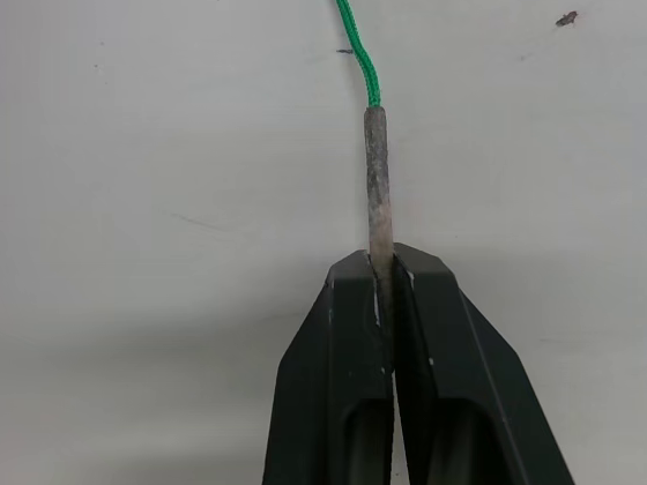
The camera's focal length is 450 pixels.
How far is the spot at [510, 156] from me, looking through this camera, in centimeters? Digits only.
Answer:
10.4
How far is the spot at [281, 34] from me, looking through this camera, in centimeters? Digits only.
Answer:
10.6
How far is the spot at [447, 304] from me, looking through this camera, in centimeters? Digits only.
Answer:
7.1
How far is the spot at [93, 72] from me, looking through this camera, in centimeters? Digits only.
Answer:
10.8
How far is the spot at [259, 58] from me, looking through this camera, in centimeters? Digits only.
Answer:
10.6
How far is the spot at [492, 62] from me, looking through this camera, in centimeters? Digits only.
Answer:
10.7
